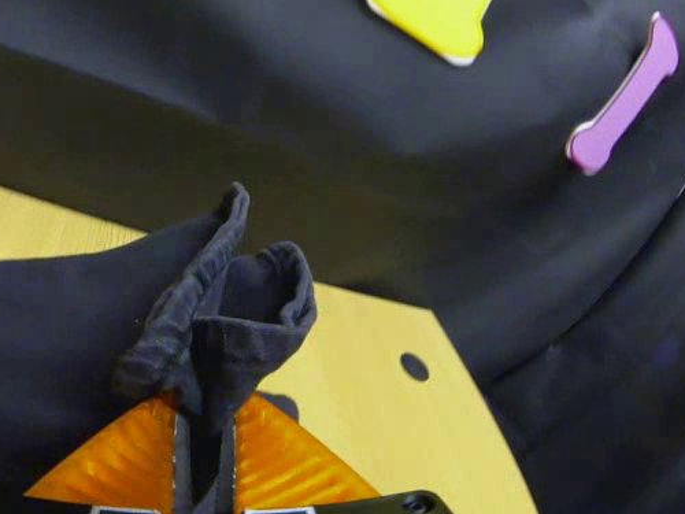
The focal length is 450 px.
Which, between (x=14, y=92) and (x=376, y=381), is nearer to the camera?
(x=14, y=92)

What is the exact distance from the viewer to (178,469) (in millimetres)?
90

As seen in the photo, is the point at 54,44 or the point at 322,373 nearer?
the point at 54,44

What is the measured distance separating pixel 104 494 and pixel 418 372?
53.5 cm

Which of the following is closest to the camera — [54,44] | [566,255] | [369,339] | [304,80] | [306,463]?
[306,463]

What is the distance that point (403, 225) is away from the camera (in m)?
0.544

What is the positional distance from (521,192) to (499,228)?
6.9cm

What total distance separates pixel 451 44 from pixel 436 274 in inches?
14.84

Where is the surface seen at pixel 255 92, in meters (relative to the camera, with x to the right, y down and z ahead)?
(-0.070, -0.161, 0.349)

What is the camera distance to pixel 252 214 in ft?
1.525

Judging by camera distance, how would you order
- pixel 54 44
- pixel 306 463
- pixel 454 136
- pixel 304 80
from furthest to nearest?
pixel 454 136
pixel 304 80
pixel 54 44
pixel 306 463

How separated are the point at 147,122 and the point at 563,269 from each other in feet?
2.530

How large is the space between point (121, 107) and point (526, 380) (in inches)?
39.59

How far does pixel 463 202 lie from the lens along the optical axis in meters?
0.544

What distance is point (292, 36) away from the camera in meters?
0.323

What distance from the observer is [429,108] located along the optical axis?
0.419 m

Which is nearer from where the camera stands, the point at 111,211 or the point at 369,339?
the point at 111,211

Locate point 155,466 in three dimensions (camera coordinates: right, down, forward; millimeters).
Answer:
(-41, 60, 89)

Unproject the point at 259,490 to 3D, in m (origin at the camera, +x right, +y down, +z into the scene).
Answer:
(-0.014, 0.061, 0.086)

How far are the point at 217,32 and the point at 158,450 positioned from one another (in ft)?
1.103

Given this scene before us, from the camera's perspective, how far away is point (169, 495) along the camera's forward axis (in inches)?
3.09

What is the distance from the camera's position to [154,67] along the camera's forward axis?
304 mm

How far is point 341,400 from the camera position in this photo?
0.445 metres
